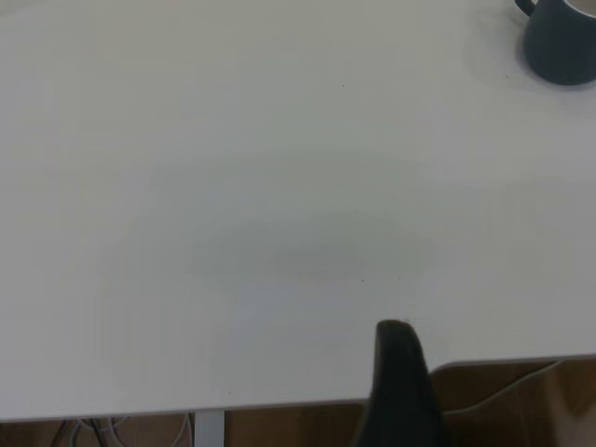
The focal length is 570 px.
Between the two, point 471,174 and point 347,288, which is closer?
point 347,288

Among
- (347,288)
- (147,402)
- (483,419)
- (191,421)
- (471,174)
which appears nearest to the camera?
(147,402)

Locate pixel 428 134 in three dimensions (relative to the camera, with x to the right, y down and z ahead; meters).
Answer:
(0.120, -0.093, 0.553)

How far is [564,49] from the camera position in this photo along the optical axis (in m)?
0.53

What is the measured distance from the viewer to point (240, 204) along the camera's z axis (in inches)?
20.67

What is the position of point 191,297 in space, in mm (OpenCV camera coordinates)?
(-97, 58, 488)

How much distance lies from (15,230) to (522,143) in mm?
475

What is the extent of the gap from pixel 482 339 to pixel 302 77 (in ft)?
1.02

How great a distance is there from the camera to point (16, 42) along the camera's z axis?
613mm

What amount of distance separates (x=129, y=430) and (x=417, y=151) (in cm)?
139.9

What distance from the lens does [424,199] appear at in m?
0.52

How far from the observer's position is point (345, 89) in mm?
577

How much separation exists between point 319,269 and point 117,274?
6.92 inches

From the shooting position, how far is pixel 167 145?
1.816 ft

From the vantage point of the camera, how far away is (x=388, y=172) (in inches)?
21.09

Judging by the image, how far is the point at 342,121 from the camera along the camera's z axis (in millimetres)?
561

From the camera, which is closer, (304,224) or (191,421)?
(304,224)

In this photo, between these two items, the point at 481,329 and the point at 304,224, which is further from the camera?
the point at 304,224

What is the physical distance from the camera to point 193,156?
548 millimetres

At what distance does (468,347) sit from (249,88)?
1.071 feet

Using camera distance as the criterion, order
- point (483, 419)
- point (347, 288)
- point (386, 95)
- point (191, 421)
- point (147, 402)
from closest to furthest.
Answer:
point (147, 402) < point (347, 288) < point (386, 95) < point (483, 419) < point (191, 421)

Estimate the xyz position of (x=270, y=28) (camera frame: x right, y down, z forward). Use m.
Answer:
(-0.036, -0.216, 0.614)

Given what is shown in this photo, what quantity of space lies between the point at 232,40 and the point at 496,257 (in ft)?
1.15
